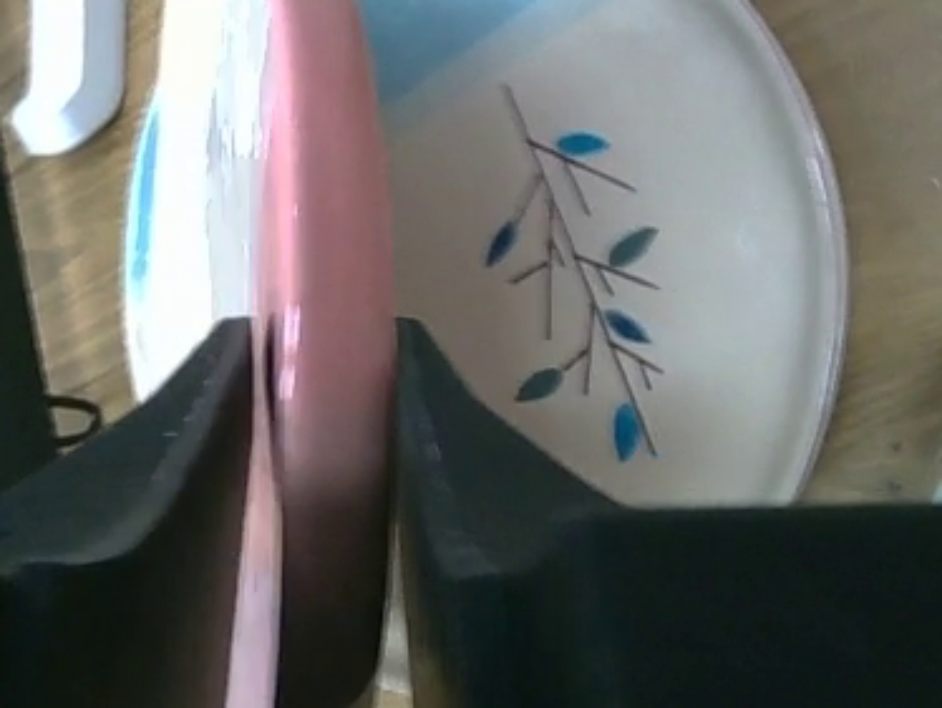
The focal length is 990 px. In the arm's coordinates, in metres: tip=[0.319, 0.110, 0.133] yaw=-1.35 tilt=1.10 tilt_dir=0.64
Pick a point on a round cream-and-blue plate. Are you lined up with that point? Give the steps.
Round cream-and-blue plate: at (618, 220)
Where the gripper would land if it went straight down: (597, 324)
Gap right in the picture: about 0.006 m
Gap up in the picture: about 0.023 m
Picture right, in the arm's axes = (cos(yaw), sin(yaw)) = (cos(-1.35), sin(-1.35)) = (0.219, -0.976)
Picture up, in the arm's axes = (-sin(yaw), cos(yaw)) = (0.976, 0.219)
Move = gap right * picture right + gap up * picture up = 0.006 * (0.219, -0.976) + 0.023 * (0.976, 0.219) = (0.024, -0.001) m
New position = tip + move = (0.319, 0.110) + (0.024, -0.001) = (0.343, 0.109) m
Distance to move = sqrt(0.024^2 + (-0.001)^2) = 0.024 m
Lined up (within 0.02 m)? 0.024 >= 0.02, so no
